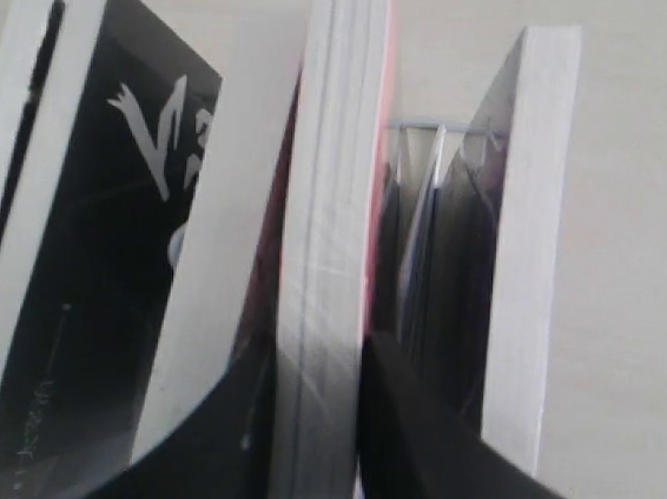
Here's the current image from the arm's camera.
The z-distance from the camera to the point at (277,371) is 101 mm.
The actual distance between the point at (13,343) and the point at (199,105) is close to 94 mm.
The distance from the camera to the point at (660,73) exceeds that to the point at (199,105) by 119 mm.
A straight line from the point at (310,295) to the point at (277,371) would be 14 mm long.
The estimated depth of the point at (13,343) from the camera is 142 mm.
